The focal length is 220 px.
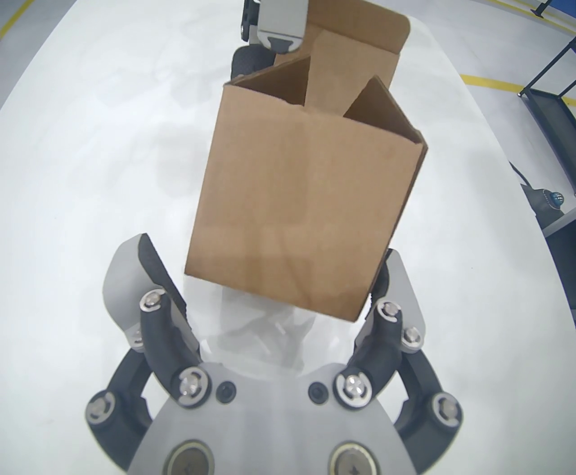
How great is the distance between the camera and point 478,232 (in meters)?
0.20

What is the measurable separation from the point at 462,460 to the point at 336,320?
0.447ft

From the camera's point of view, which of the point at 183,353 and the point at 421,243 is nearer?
the point at 183,353

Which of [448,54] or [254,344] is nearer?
[254,344]

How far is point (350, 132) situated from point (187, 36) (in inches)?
12.87

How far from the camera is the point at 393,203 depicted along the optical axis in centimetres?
7.8

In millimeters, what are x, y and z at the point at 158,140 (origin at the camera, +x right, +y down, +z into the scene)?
(-112, -96, 201)

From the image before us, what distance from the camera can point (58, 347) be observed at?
13.4 centimetres

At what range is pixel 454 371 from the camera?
0.511ft

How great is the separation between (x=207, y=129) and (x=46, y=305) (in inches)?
7.75

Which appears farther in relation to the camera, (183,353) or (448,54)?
(448,54)

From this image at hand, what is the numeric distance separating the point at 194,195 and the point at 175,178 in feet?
0.08

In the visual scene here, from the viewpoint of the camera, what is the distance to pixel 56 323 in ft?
0.46

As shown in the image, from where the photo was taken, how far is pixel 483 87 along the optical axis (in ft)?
4.15

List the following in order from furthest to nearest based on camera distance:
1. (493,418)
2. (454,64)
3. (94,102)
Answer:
1. (454,64)
2. (94,102)
3. (493,418)

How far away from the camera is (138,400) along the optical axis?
7.2 centimetres

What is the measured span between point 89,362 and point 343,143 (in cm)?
19.6

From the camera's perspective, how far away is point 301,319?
0.519ft

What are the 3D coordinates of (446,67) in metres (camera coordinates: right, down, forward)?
(0.270, -0.276, 0.312)

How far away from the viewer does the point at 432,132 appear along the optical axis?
0.821 feet

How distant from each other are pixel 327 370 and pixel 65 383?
6.92 inches

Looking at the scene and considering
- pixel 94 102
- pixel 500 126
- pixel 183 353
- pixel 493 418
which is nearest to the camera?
pixel 183 353

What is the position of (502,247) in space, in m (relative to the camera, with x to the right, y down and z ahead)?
(0.228, 0.006, 0.201)
